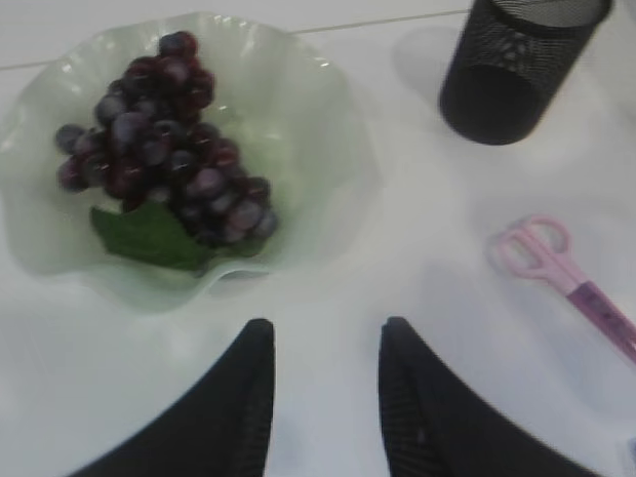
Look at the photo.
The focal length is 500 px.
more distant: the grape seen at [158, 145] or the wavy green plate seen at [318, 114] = wavy green plate
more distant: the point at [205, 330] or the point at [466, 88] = point at [466, 88]
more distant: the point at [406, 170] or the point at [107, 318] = point at [406, 170]
